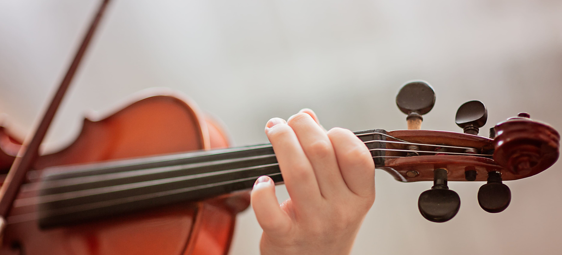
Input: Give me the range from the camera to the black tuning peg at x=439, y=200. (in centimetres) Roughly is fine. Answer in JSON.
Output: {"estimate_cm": 22}
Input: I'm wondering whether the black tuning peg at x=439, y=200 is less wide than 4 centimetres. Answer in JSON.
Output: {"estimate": true}
